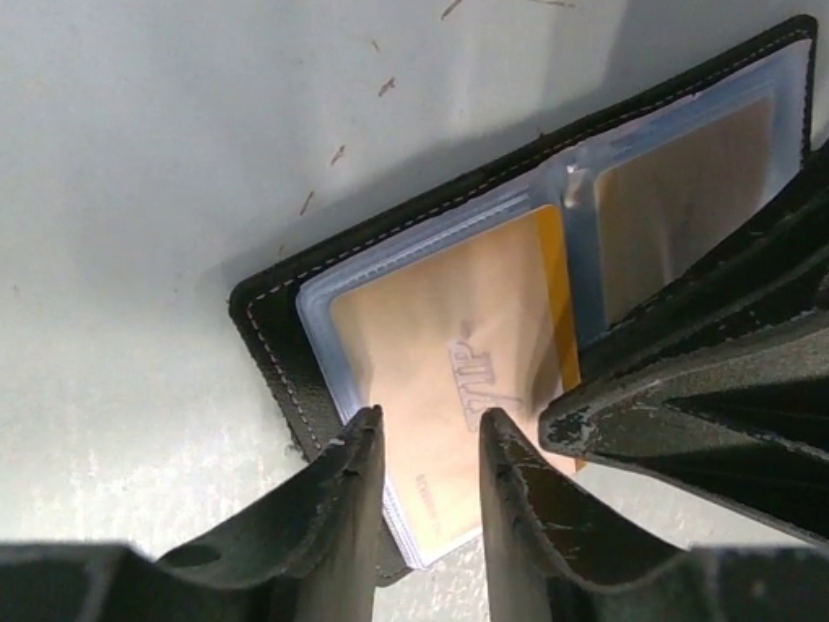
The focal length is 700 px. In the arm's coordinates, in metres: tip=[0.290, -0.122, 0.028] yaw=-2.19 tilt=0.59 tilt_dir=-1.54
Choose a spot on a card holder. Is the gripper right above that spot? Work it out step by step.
Card holder: at (267, 294)
Spot straight below the gripper: (395, 386)
Gap right in the image ≈ -0.026 m
Gap up in the image ≈ 0.029 m
Image right, in the arm's axes = (cos(yaw), sin(yaw)) = (cos(-2.19), sin(-2.19)) = (-0.580, -0.814)
Image up, in the arm's axes = (-sin(yaw), cos(yaw)) = (0.814, -0.580)
Move = gap right × image right + gap up × image up = -0.026 × (-0.580, -0.814) + 0.029 × (0.814, -0.580) = (0.039, 0.004) m
Goal = tip + move = (0.290, -0.122) + (0.039, 0.004) = (0.329, -0.118) m
Distance to move = √(0.039² + 0.004²) = 0.039 m
Lined up (within 0.02 m)? 0.039 ≥ 0.02, so no
